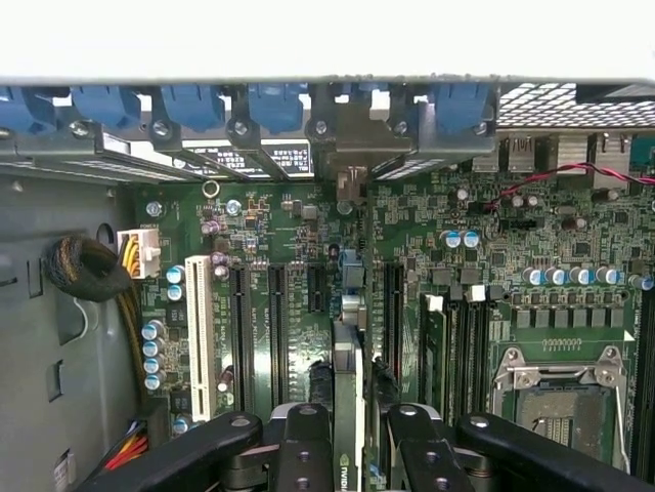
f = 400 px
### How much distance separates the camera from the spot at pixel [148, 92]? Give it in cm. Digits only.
9.6

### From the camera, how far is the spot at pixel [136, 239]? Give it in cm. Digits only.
19.0

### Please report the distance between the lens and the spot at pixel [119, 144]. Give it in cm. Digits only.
10.9

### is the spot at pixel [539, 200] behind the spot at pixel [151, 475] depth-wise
Yes.

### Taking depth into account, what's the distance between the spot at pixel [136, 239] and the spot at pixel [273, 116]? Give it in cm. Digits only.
12.8

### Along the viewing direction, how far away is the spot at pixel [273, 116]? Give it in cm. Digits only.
9.2

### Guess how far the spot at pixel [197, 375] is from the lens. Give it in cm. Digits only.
20.8

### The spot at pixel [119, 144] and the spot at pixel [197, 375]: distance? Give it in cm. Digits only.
13.7

